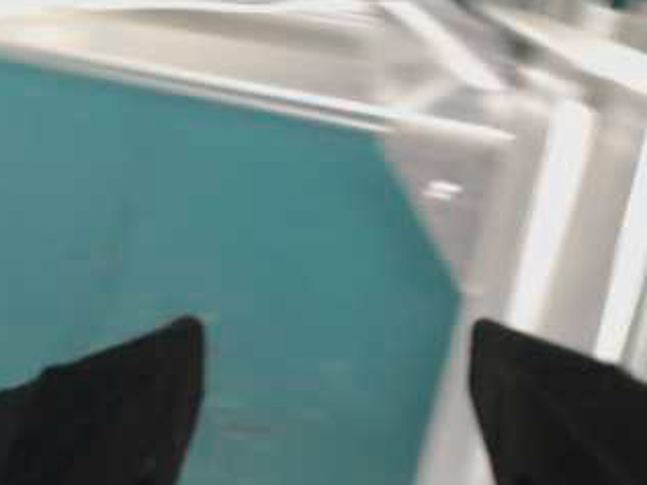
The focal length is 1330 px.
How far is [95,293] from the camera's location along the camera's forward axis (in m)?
0.34

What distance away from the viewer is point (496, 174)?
0.840ft

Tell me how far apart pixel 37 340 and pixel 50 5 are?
0.09 metres

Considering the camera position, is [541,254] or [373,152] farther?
[373,152]

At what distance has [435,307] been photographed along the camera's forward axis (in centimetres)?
28.8

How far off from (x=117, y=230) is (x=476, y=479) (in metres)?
0.13

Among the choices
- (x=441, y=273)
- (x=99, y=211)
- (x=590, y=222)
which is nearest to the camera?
(x=590, y=222)

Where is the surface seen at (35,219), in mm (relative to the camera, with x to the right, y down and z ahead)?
(-76, -6, 354)

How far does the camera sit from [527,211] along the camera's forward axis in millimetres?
252

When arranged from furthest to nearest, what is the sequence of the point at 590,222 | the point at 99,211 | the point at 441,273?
the point at 99,211
the point at 441,273
the point at 590,222

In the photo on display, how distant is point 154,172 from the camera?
0.34 meters

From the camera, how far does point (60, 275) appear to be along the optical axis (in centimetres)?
34.6

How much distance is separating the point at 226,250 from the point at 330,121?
4.1 cm

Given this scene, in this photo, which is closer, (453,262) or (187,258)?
(453,262)

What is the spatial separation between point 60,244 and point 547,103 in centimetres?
14.9

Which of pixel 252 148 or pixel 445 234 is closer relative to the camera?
pixel 445 234

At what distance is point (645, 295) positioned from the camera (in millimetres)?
250

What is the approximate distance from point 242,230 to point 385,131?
0.198 ft

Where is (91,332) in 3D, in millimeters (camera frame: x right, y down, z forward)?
(-59, 23, 338)

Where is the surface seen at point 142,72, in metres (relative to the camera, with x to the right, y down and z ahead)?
(-0.042, -0.039, 0.311)

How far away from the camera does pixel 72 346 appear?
340mm

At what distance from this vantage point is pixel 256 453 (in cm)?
30.7

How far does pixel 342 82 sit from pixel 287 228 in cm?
4.9
